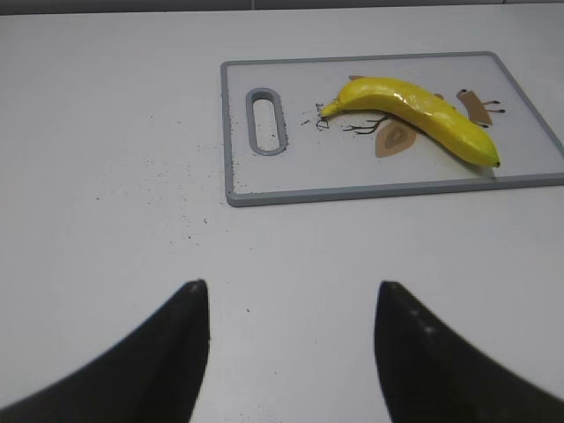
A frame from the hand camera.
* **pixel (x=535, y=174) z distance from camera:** 44.3 centimetres
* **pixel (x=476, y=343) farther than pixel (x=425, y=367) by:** 25.3 centimetres
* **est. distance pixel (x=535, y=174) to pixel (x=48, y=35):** 64.1 centimetres
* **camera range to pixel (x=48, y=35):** 61.0 centimetres
